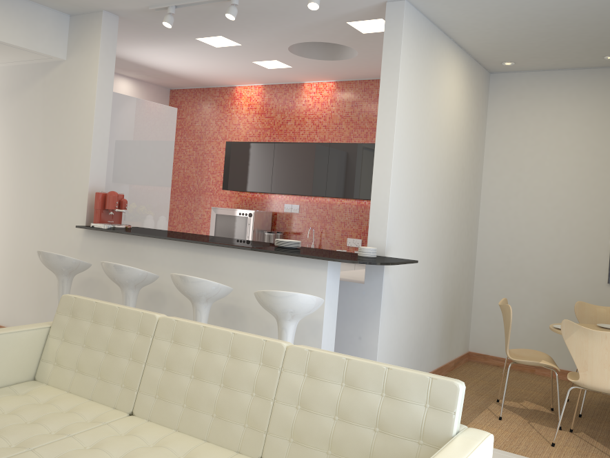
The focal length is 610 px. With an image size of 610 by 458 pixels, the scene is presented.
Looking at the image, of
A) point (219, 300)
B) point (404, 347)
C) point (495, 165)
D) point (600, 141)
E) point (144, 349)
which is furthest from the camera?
point (495, 165)

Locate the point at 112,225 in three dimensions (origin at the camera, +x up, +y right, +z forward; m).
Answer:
(0.03, -1.69, 5.35)

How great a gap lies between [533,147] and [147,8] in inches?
164

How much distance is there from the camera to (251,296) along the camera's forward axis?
457cm

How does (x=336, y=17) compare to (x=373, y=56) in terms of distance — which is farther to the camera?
(x=373, y=56)

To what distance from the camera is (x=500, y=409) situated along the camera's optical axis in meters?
5.17

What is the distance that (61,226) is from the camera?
573 centimetres

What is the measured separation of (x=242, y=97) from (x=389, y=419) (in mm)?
6763

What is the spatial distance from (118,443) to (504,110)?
546 cm

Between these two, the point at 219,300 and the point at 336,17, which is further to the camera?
the point at 336,17

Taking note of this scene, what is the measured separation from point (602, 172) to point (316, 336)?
371 cm

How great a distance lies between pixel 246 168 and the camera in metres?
8.05

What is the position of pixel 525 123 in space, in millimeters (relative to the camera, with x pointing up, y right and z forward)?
(1130, 2367, 6553)

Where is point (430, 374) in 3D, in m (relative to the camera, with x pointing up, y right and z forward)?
(-0.56, 0.49, 2.40)

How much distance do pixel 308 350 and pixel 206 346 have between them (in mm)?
556

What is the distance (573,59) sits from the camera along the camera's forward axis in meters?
5.98

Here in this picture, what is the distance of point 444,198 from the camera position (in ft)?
18.9

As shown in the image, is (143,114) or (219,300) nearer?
(219,300)

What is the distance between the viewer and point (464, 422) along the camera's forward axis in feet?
15.6

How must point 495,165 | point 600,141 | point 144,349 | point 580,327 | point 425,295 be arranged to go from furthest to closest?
point 495,165
point 600,141
point 425,295
point 580,327
point 144,349

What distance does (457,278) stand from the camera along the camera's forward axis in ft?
20.6

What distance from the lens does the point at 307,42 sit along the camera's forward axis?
6.71 meters

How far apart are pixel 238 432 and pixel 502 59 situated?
193 inches
